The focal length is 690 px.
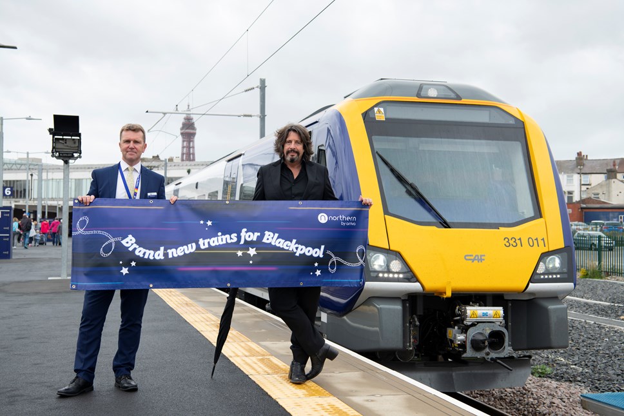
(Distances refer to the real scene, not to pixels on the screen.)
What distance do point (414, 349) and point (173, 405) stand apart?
281 cm

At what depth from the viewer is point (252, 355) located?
632 cm

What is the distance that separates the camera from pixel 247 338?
719cm

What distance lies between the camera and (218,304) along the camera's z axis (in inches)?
416

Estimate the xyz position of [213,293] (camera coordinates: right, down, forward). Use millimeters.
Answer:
(-1742, 1519, 12305)

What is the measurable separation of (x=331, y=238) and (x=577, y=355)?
6.05 meters

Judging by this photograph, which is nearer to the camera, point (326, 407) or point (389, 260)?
point (326, 407)

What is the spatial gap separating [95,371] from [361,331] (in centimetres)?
236

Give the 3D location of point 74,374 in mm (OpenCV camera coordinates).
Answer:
(-1944, 1361, 5684)

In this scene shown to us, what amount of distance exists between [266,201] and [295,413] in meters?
1.65

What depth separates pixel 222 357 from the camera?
6262mm

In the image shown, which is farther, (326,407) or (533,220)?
(533,220)

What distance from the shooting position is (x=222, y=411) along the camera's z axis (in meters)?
4.56

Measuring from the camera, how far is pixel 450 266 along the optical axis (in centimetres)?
636

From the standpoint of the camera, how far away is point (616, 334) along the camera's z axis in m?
11.5

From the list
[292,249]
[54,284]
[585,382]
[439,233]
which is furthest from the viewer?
[54,284]

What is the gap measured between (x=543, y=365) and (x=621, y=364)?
1.00m

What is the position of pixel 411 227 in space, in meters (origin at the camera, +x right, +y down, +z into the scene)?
(0.93, 0.18, 6.46)

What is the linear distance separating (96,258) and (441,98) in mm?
4100

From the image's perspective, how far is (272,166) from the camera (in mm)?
5434

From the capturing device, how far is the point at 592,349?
10.2m

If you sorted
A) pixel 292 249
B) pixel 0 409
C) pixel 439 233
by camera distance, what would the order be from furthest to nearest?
pixel 439 233
pixel 292 249
pixel 0 409

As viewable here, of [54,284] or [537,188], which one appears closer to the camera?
[537,188]
